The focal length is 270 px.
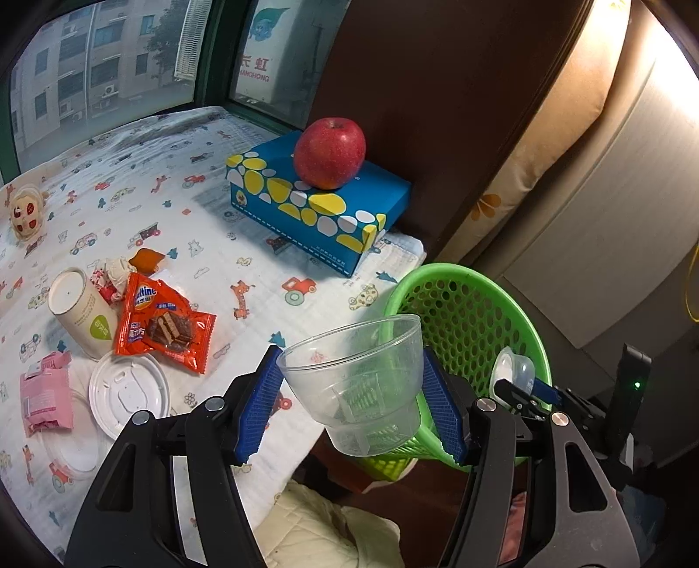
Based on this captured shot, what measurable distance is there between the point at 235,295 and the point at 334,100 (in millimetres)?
331

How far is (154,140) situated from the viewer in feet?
1.41

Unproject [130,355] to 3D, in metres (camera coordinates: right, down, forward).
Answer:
(-0.203, 0.067, 0.179)

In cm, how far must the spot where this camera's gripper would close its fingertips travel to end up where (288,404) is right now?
14.1

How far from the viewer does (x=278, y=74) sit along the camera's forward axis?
0.71 metres

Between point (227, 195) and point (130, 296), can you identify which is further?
point (227, 195)

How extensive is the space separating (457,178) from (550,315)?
1.707 ft

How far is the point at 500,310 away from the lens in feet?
1.20

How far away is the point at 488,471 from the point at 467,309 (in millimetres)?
380

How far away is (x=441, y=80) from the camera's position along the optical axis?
0.886ft

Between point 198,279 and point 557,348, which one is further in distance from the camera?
point 557,348

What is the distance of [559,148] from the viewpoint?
430mm

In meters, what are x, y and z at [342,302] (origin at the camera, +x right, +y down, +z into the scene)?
(-0.011, 0.024, 0.321)

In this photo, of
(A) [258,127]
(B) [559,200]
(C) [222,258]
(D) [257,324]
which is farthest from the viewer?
(A) [258,127]

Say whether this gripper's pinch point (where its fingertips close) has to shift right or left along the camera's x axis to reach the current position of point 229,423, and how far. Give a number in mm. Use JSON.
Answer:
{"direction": "left", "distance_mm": 37}

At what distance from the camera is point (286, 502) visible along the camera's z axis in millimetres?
261

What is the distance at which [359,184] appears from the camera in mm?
337

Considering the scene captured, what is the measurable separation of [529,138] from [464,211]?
333 mm

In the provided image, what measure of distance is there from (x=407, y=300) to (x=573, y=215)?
46.2cm

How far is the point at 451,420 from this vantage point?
0.233ft

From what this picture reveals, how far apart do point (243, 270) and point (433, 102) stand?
0.34 metres

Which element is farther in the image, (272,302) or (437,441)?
(272,302)

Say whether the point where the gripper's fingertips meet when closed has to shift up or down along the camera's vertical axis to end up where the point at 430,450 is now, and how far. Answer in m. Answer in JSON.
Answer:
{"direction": "down", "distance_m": 0.108}

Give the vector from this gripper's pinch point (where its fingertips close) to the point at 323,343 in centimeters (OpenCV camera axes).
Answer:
(-1.5, -0.3, 0.7)

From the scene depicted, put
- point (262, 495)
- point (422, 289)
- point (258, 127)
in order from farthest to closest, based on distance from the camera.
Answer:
point (258, 127) > point (422, 289) > point (262, 495)

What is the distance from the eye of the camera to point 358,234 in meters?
0.29

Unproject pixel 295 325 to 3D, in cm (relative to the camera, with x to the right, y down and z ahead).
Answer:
(-6.1, 4.6, 28.4)
